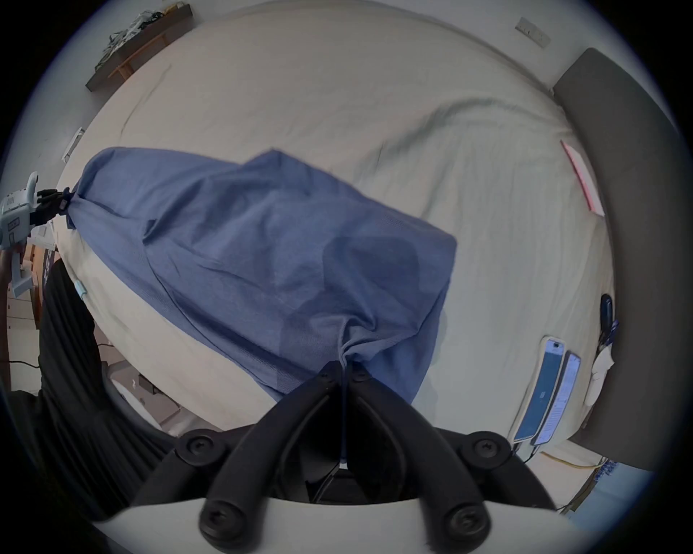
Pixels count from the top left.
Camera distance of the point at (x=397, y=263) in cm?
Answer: 16.7 cm
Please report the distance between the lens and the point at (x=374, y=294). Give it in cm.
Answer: 16.2 cm
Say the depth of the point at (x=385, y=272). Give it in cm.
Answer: 16.6 cm
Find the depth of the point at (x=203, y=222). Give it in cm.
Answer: 15.9 cm
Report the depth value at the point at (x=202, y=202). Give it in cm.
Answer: 16.1 cm
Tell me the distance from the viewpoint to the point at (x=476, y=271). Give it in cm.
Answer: 18.0 cm
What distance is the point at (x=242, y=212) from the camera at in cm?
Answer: 16.6 cm
